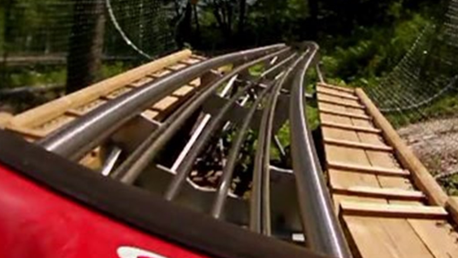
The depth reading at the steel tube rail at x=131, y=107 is 3.47 m.
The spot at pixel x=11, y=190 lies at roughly 2.22 m from the camera.
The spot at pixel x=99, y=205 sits 2.26 m from the camera.
